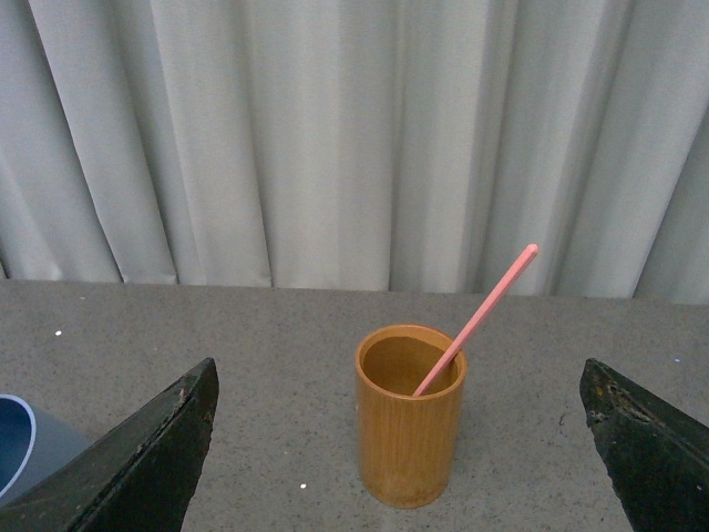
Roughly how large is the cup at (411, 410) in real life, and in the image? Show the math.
Real span ≈ 14.8 cm
Opposite edges: (411, 325), (411, 507)
Span in the image = 507 − 325 = 182 px
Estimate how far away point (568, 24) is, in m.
0.479
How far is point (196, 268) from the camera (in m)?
0.645
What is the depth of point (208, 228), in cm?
59.4
